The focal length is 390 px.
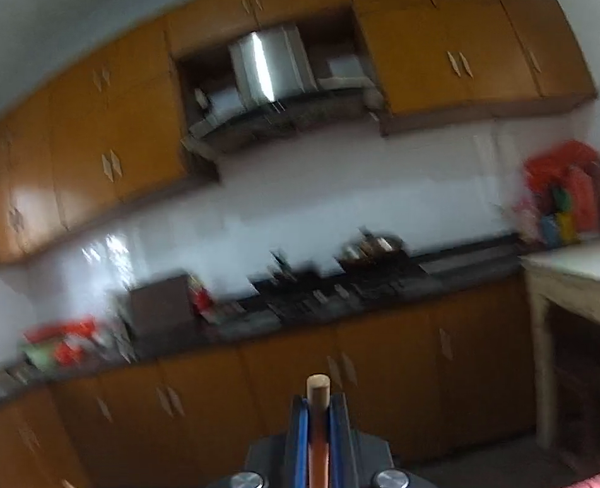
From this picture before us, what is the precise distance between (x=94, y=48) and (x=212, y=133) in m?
1.044

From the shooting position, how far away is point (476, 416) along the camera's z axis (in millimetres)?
1353

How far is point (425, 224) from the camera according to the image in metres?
1.920

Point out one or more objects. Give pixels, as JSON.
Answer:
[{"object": "chopstick", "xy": [318, 468]}]

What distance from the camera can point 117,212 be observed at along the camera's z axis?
1.964 meters

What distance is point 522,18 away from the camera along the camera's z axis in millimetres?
1469

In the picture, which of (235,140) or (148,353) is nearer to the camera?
(148,353)

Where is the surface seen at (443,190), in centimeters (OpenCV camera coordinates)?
(73.1, -29.2, 190.5)

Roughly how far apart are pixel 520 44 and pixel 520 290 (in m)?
1.197

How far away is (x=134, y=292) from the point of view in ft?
6.896

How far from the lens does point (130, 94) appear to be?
175.0 cm

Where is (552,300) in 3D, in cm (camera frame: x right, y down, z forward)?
(82.2, 15.2, 106.4)

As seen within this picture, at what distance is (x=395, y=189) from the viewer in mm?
1943

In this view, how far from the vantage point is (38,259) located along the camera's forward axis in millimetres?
2315

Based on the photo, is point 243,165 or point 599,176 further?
point 243,165

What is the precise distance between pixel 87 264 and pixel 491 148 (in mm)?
2486

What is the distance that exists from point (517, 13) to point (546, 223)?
109.9 centimetres

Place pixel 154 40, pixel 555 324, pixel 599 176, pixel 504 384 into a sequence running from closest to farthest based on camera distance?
pixel 555 324, pixel 504 384, pixel 599 176, pixel 154 40
